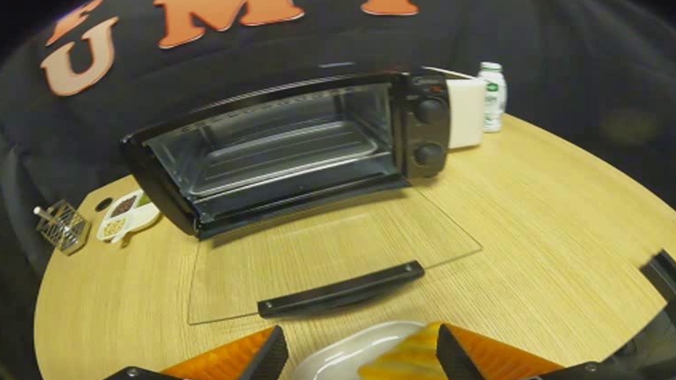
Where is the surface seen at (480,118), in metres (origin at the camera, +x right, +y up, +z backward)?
(0.234, 0.147, -0.443)

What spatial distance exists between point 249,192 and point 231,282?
128mm

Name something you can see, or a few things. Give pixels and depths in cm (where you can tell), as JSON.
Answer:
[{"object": "toaster oven", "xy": [291, 148]}, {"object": "white bottle", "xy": [492, 96]}, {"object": "small wire basket", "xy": [64, 225]}, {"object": "table", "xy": [569, 256], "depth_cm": 25.2}]

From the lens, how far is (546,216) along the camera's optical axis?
31.1cm

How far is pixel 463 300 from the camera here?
242 millimetres

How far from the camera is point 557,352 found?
0.168 meters

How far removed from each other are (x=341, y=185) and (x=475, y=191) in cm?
18.4

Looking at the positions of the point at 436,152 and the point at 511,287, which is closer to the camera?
the point at 511,287

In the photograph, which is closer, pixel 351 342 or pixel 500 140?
pixel 351 342

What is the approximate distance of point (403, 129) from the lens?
334 mm

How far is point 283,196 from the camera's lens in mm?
377

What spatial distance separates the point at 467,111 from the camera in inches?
16.97

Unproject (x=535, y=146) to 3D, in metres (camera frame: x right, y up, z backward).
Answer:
(0.363, 0.108, -0.460)

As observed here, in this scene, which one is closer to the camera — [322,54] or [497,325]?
[497,325]

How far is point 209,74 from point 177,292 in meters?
0.669

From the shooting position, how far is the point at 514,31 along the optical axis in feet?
2.508

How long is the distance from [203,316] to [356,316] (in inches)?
6.82

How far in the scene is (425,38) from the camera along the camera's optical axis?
0.775 metres
